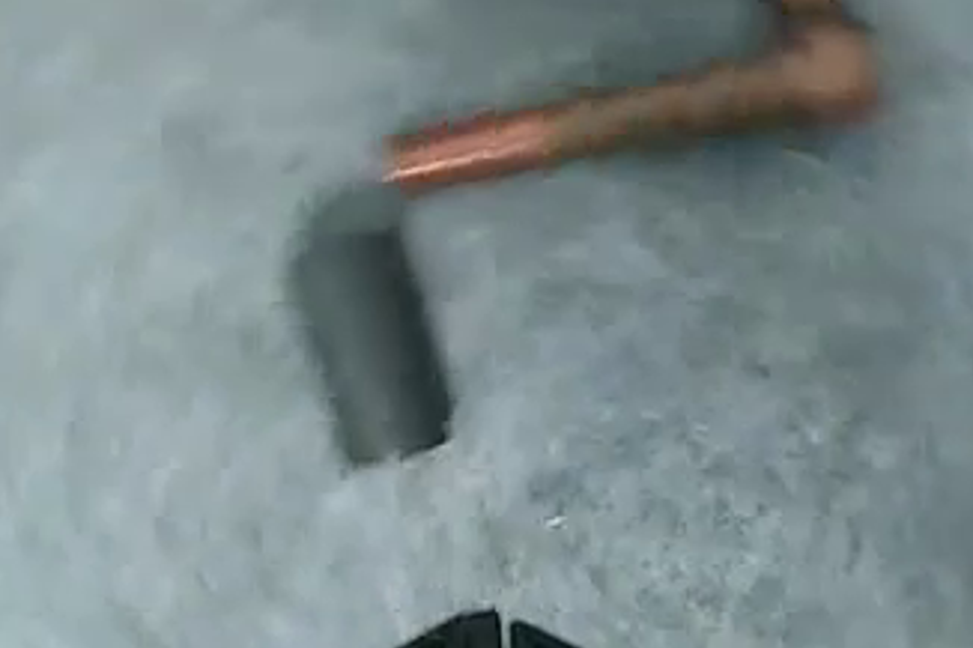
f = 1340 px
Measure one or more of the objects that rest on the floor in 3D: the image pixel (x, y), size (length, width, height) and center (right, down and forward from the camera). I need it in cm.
1. black rubber cylinder: [359, 300], [4.2, 1.8, 1.6], [-1.7, -0.1, 21.2] cm

